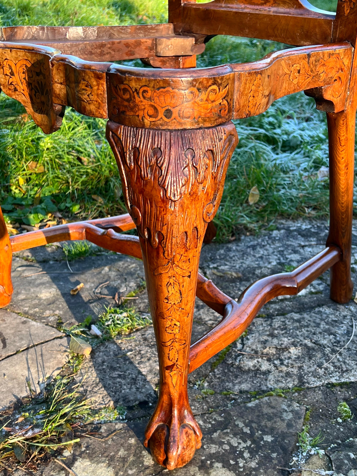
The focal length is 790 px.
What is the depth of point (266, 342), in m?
1.267
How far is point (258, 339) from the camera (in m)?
1.277
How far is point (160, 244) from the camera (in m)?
0.875
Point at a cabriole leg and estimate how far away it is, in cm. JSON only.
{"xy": [173, 254], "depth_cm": 87.8}
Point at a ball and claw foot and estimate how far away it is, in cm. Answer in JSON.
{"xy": [173, 436], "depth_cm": 96.8}
